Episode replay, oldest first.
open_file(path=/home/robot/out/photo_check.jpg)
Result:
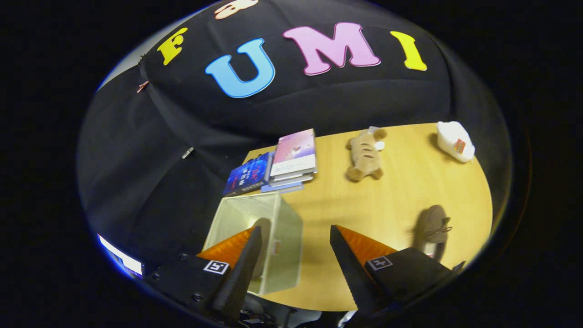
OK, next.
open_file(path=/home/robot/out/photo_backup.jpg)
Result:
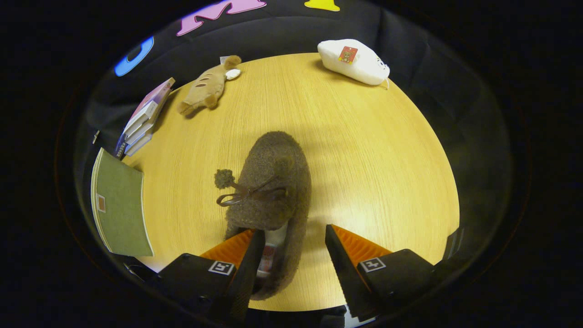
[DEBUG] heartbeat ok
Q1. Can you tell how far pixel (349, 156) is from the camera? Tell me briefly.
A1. The image puts pixel (349, 156) at a depth of 22.3 centimeters.

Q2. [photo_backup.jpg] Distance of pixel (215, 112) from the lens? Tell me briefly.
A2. The range from the camera to pixel (215, 112) is 29.3 centimeters.

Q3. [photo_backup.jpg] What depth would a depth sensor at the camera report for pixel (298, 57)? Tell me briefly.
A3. The distance between the lens and pixel (298, 57) is 37.5 centimeters.

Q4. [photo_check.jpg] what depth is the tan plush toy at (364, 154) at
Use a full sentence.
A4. Along the camera's viewing axis, the tan plush toy at (364, 154) is 45.6 centimeters out.

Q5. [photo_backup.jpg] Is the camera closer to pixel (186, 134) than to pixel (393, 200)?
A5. Nope

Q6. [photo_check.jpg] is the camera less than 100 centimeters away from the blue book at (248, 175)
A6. Yep

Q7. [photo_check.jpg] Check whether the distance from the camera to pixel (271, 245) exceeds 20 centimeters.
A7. Yep

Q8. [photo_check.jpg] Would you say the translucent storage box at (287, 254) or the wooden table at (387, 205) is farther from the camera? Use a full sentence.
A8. Between the translucent storage box at (287, 254) and the wooden table at (387, 205), the object deeper in the scene is the wooden table.

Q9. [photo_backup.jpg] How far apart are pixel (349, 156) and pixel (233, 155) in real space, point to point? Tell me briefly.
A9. The distance from pixel (349, 156) to pixel (233, 155) is 19.3 centimeters.

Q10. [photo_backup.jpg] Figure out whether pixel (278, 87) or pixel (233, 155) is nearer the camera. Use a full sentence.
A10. Between pixel (233, 155) and pixel (278, 87), the one closer to the camera is pixel (233, 155).

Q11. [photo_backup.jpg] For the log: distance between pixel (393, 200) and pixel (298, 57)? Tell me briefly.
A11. Straight-line distance, pixel (393, 200) to pixel (298, 57): 55.2 centimeters.

